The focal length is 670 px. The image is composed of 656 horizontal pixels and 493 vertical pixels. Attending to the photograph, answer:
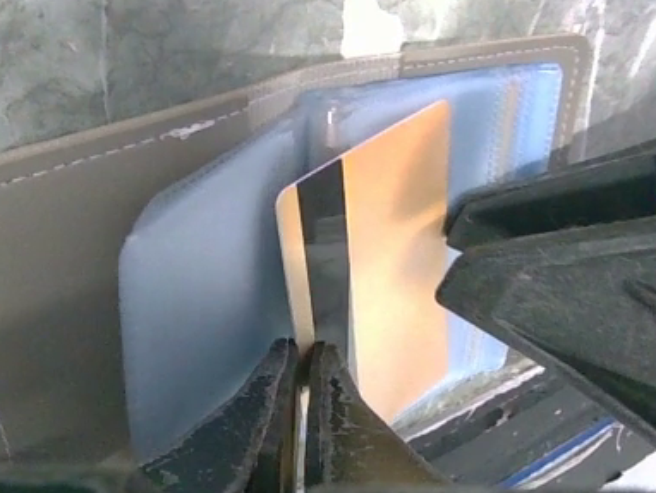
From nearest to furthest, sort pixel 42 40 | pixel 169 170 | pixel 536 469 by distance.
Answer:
pixel 42 40 < pixel 169 170 < pixel 536 469

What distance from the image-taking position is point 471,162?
0.166 metres

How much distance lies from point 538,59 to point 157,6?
0.099 m

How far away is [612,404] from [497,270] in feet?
0.116

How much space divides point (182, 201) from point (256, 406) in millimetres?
37

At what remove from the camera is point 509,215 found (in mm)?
164

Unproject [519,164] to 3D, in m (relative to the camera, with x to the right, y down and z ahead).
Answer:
(0.050, -0.021, 0.176)

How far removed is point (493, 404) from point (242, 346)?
13.8cm

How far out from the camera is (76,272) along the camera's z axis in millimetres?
129

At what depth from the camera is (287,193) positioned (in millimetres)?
127

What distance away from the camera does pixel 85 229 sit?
0.127 metres

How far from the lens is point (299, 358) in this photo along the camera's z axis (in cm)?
14.0

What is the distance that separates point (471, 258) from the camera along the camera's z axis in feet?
0.437

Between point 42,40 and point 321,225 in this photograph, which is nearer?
point 42,40

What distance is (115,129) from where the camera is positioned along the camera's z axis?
0.123 metres

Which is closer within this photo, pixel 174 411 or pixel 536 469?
pixel 174 411

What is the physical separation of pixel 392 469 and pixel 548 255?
6.4 centimetres

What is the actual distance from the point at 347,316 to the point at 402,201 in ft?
0.095

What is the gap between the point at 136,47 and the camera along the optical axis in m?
0.119

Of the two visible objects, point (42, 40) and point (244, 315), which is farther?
point (244, 315)

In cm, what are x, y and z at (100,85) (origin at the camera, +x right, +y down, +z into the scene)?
(-3.9, -2.8, 11.8)

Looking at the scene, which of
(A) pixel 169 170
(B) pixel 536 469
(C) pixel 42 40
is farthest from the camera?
(B) pixel 536 469

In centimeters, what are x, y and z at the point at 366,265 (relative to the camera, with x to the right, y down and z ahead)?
(0.9, 0.4, 15.1)
